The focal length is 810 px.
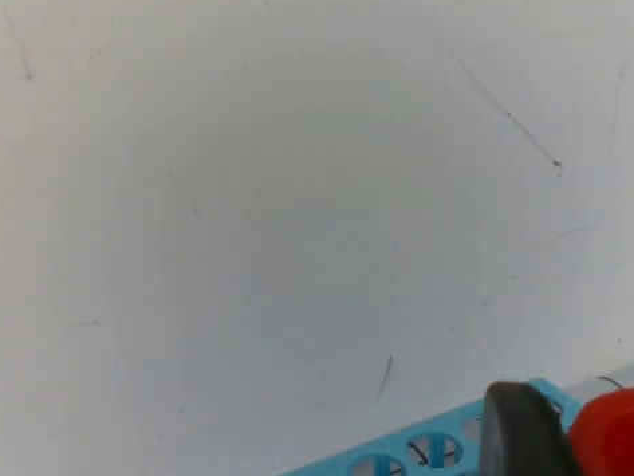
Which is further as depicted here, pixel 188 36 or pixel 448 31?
pixel 448 31

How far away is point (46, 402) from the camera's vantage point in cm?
36.4

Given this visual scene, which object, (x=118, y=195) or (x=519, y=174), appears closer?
(x=118, y=195)

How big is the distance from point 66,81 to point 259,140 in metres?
0.085

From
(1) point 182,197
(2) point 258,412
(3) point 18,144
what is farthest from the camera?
(2) point 258,412

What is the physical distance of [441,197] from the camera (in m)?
0.418

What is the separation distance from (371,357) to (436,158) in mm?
112

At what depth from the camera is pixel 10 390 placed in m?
0.354

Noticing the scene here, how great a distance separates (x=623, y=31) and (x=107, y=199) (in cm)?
28.0

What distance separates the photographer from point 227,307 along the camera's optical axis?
38.6cm

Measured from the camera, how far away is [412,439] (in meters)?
0.392

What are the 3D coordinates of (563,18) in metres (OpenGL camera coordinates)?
(0.124, 0.110, -0.410)

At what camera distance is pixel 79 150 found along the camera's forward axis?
0.328 m

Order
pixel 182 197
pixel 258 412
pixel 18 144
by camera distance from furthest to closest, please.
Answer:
pixel 258 412, pixel 182 197, pixel 18 144

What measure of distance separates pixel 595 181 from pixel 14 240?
12.24 inches

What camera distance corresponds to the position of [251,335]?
39.8 centimetres

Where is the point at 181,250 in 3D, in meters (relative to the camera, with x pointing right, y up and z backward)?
(-0.060, -0.005, -0.364)

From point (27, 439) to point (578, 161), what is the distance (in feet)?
1.032

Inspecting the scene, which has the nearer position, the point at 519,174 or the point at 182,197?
the point at 182,197

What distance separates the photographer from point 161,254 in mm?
360

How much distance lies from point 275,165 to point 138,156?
0.204ft

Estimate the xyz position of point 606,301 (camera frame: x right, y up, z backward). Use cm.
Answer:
(18.0, -3.9, -50.6)

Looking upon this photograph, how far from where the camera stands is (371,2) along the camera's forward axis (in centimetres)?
36.0
